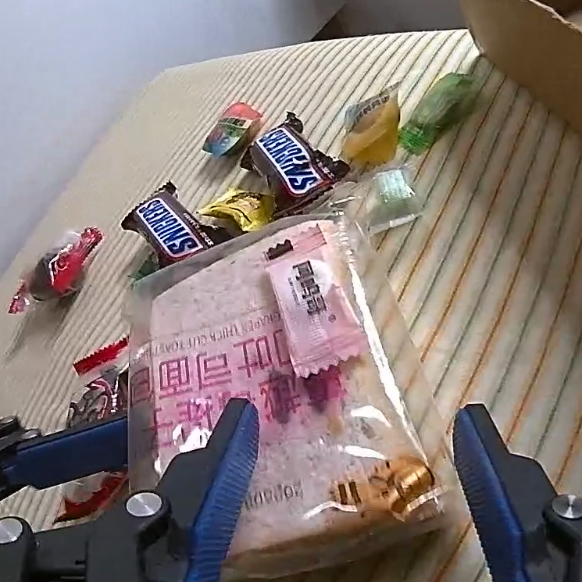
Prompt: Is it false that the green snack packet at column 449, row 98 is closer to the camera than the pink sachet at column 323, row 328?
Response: yes

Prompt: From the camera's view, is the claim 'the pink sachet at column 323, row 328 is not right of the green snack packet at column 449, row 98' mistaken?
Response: no

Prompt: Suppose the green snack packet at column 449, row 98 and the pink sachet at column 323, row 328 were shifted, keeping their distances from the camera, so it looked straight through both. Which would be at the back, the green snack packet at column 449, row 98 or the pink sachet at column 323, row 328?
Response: the green snack packet

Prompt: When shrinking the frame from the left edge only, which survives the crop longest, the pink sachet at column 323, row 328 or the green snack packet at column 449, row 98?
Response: the green snack packet

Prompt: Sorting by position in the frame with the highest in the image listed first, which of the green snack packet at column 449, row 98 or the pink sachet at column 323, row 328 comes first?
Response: the green snack packet

